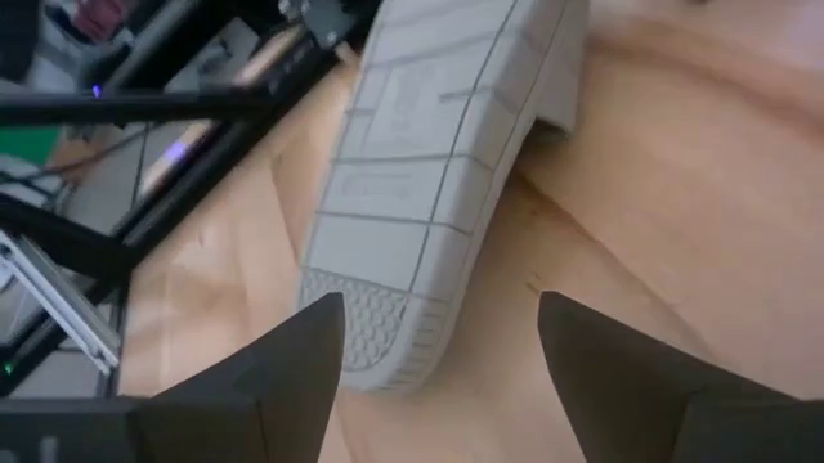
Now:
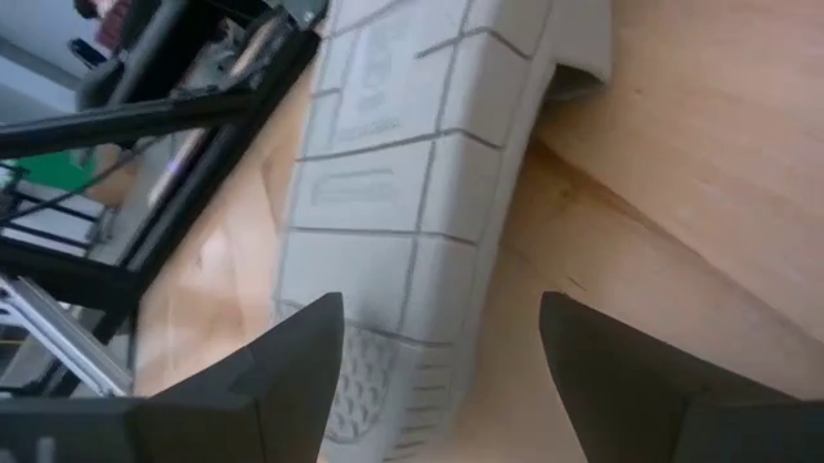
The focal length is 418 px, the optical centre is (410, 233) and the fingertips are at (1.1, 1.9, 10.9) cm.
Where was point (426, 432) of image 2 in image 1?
[423, 364]
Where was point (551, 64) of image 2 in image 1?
[532, 119]
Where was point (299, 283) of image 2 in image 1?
[327, 254]
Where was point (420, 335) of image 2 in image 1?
[426, 293]
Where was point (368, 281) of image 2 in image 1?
[388, 254]
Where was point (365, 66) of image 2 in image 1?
[396, 97]
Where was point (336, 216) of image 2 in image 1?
[364, 206]
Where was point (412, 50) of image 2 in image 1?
[436, 92]
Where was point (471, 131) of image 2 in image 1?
[476, 157]
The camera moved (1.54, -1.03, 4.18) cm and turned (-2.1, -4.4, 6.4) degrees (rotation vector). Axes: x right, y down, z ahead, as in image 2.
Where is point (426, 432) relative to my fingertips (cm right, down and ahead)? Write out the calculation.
Same point in image 1: (423, 364)
Lens distortion: small
Without the rotation = (423, 364) rotated by (2.1, 4.4, -6.4) degrees = (469, 344)
Disparity in y = 344 - 432 = -88 px
Pixels from centre = 344 - 233 = 111 px
Depth = (focal length * move down - pixels from centre * move ahead) / disparity = (418 * (-1.03) - 111 * 4.18) / (-88) = (-430.54 - 463.98) / (-88) = -894.52 / (-88) = 10.2 cm
Right of the camera = (x - centre x) * depth / focal length = (426 - 410) * 10.2 / 418 = 0.4 cm
Down from the camera = (y - centre y) * depth / focal length = (432 - 233) * 10.2 / 418 = 4.9 cm
From the fingertips = (right, down, depth) - fingertips = (0.4, 4.9, 10.2) - (1.1, 1.9, 10.9) = (-0.7, 3.0, -0.7) cm
Between the fingers? no
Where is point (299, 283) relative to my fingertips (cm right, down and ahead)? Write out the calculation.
Same point in image 1: (327, 254)
Lens distortion: small
Without the rotation = (327, 254) rotated by (2.1, 4.4, -6.4) degrees = (362, 246)
Disparity in x = 362 - 299 = 63 px
Pixels from centre = 362 - 410 = -48 px
Depth = (focal length * move right - pixels from centre * move ahead) / disparity = (418 * 1.54 - (-48) * 4.18) / 63 = (643.72 - (-200.64)) / 63 = 844.36 / 63 = 13.4 cm
Right of the camera = (x - centre x) * depth / focal length = (299 - 410) * 13.4 / 418 = -3.6 cm
Down from the camera = (y - centre y) * depth / focal length = (283 - 233) * 13.4 / 418 = 1.6 cm
From the fingertips = (right, down, depth) - fingertips = (-3.6, 1.6, 13.4) - (1.1, 1.9, 10.9) = (-4.7, -0.3, 2.5) cm
Between the fingers? no
